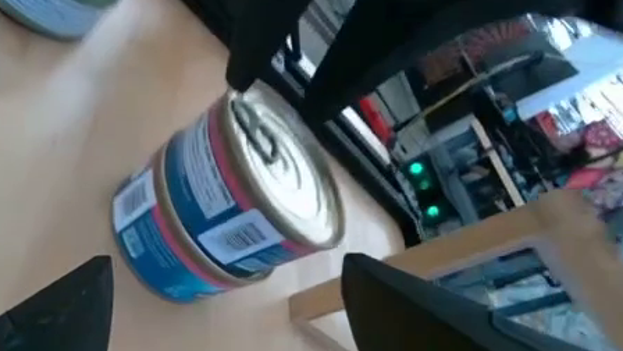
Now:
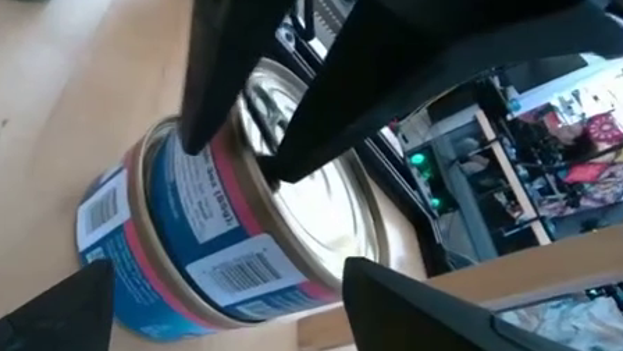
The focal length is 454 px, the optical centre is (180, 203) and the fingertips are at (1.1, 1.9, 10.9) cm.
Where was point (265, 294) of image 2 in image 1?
[256, 252]
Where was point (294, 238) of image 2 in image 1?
[275, 211]
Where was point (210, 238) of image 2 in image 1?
[215, 214]
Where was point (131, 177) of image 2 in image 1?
[156, 173]
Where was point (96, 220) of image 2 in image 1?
[129, 208]
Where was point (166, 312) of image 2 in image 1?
[183, 274]
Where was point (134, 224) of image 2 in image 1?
[159, 207]
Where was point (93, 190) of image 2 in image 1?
[125, 186]
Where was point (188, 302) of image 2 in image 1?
[200, 263]
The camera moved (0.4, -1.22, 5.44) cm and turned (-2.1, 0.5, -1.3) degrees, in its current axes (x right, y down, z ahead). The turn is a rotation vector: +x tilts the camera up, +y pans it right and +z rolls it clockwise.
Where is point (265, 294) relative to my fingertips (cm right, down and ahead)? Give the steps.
Match in image 1: (256, 252)
Lens distortion: small
Corrected for the turn = (256, 252) rotated by (2.1, -0.5, 1.3) degrees = (251, 237)
Parallax in y = 237 - 294 = -57 px
Pixels from centre = 237 - 203 = 34 px
Depth = (focal length × move down - pixels from centre × move ahead) / parallax = (454 × (-1.22) - 34 × 5.44) / (-57) = (-553.88 - 184.96) / (-57) = -738.84 / (-57) = 13.0 cm
Right of the camera = (x - centre x) × depth / focal length = (265 - 180) × 13.0 / 454 = 2.4 cm
Down from the camera = (y - centre y) × depth / focal length = (294 - 203) × 13.0 / 454 = 2.6 cm
From the fingertips = (right, down, depth) - fingertips = (2.4, 2.6, 13.0) - (1.1, 1.9, 10.9) = (1.3, 0.7, 2.1) cm
Between the fingers? no
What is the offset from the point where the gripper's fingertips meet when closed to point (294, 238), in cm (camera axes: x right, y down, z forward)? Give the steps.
Match in image 1: (275, 211)
Lens distortion: small
Corrected for the turn = (275, 211) rotated by (2.1, -0.5, 1.3) degrees = (271, 196)
Parallax in y = 196 - 238 = -42 px
Pixels from centre = 196 - 203 = -7 px
Depth = (focal length × move down - pixels from centre × move ahead) / parallax = (454 × (-1.22) - (-7) × 5.44) / (-42) = (-553.88 - (-38.08)) / (-42) = -515.8 / (-42) = 12.3 cm
Right of the camera = (x - centre x) × depth / focal length = (294 - 180) × 12.3 / 454 = 3.1 cm
Down from the camera = (y - centre y) × depth / focal length = (238 - 203) × 12.3 / 454 = 0.9 cm
From the fingertips = (right, down, depth) - fingertips = (3.1, 0.9, 12.3) - (1.1, 1.9, 10.9) = (2.0, -1.0, 1.4) cm
Between the fingers? no
